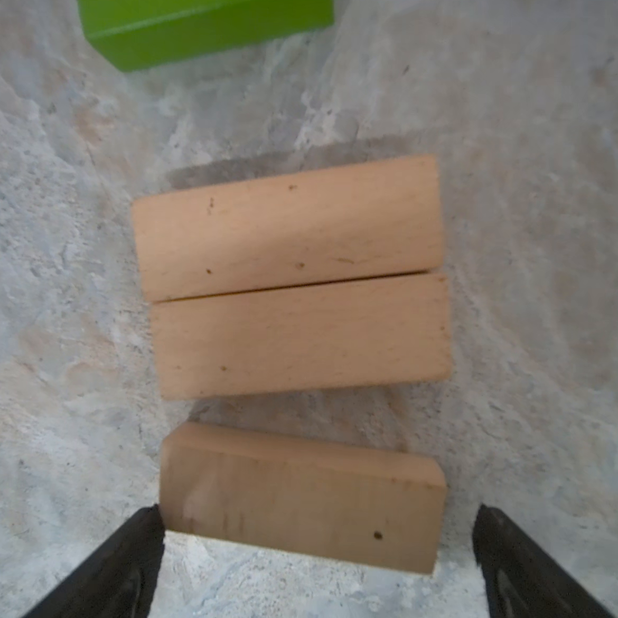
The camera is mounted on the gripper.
**Question:** lateral/vertical alignment correction for the green brick at (205,22)
No need to be exact.
**Answer:** 3 cm left; 11 cm up

**Question:** Tell me the distance from the camera to the green brick at (205,22). No need to be exact.
**Answer:** 9 cm

